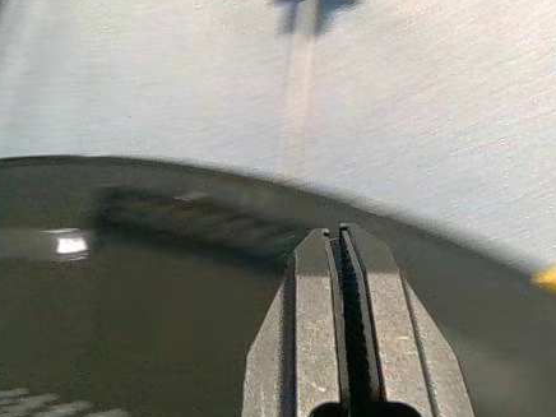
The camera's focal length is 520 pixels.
**Which is farther out, the spot at pixel <95, 139> or the spot at pixel <380, 245>?**
spot at pixel <95, 139>

**The spot at pixel <315, 18> or the spot at pixel <495, 199>: which one is farther away from the camera?**
spot at pixel <315, 18>

**Which is nearest the camera out of the spot at pixel <399, 160> and the spot at pixel <403, 347>?**
spot at pixel <403, 347>

**Could you work out the distance between the spot at pixel <95, 139> and the spot at pixel <417, 402> (mm)? Number only.**
479

**More than 50 mm between the camera and the spot at pixel <417, 402>? Write 1 for yes and 0 for no.**
1

**What is the direct line distance between the spot at pixel <495, 199> and the spot at pixel <380, 245> (mm)? Number only.**
337

**Estimate the distance that separates the spot at pixel <403, 347> and the spot at pixel <399, 160>. (in mm) Number only.**
360

